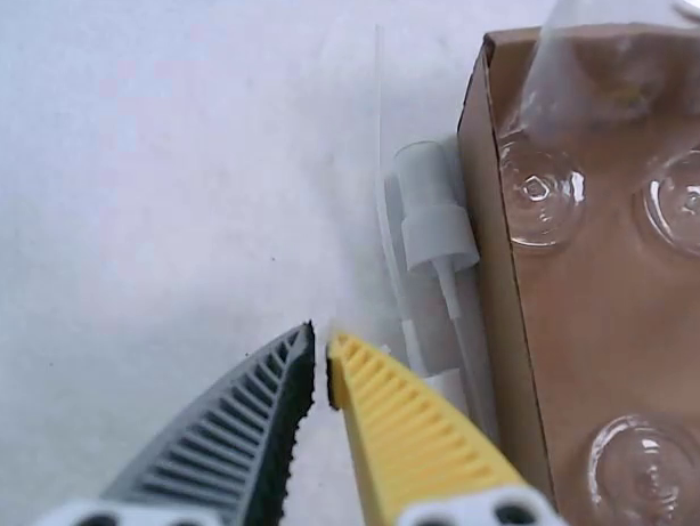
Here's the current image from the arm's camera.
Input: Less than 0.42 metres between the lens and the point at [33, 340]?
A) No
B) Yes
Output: B
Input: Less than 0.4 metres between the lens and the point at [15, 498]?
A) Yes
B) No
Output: A
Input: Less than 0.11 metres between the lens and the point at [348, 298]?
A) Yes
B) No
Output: B
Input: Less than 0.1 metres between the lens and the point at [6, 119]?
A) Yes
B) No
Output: B
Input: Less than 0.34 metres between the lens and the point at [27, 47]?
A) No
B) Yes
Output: B
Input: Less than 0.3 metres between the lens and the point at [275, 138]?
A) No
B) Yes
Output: B
